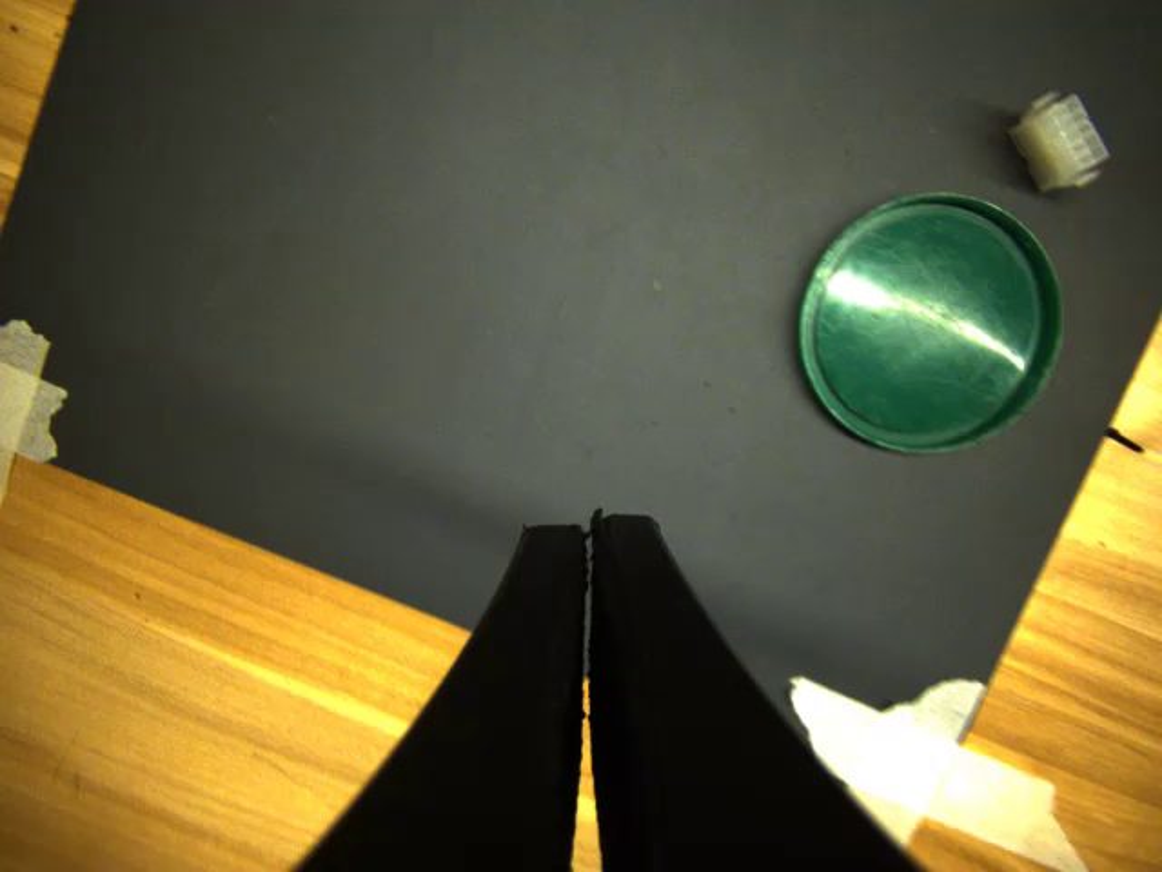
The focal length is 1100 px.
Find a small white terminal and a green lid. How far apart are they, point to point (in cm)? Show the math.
Small white terminal: at (1059, 142), depth ~ 32.9 cm
Green lid: at (932, 318), depth ~ 35.4 cm
Offset across the image ~ 5.7 cm
Depth offset = 35.4 - 32.9 = 2.5 cm
Total distance = sqrt(offset across the image**2 + depth offset**2) = sqrt(5.7**2 + 2.5**2) = 6.2 cm
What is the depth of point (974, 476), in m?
0.362
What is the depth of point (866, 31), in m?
0.354
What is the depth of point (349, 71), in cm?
36.3
